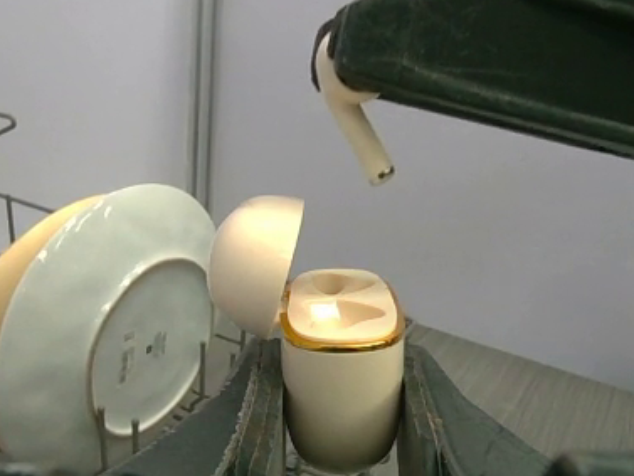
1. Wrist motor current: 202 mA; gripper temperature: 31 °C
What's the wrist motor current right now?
The wrist motor current is 202 mA.
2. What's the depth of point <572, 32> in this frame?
124 millimetres
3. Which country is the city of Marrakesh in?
Marrakesh is in Morocco.
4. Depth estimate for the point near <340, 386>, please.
111 millimetres
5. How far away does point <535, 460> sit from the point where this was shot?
80 millimetres
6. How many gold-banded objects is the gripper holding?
Just one.
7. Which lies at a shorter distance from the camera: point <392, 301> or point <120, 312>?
point <392, 301>
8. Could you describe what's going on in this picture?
A gripper with dark fingers is holding a smooth cream-colored object with a shiny gold band around it. To the left, pale dishes stand upright in a wire rack, and a dark arm-like piece with a cream tip reaches in from the upper right. Behind everything is a plain light gray wall.
